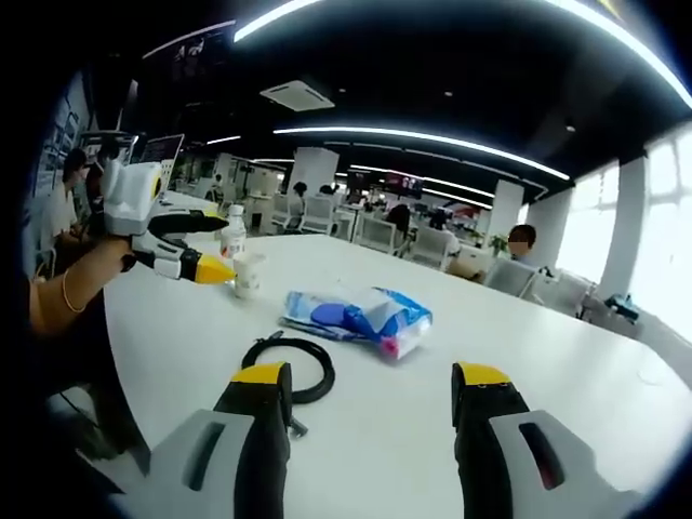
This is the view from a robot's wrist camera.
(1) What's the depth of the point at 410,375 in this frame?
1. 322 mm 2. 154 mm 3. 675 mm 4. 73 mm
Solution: 1
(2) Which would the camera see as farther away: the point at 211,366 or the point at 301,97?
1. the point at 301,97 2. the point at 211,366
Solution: 1
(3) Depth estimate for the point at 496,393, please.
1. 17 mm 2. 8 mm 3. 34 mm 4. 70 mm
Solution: 4
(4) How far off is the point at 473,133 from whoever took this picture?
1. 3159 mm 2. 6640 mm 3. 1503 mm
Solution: 1
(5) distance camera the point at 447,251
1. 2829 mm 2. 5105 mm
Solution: 1
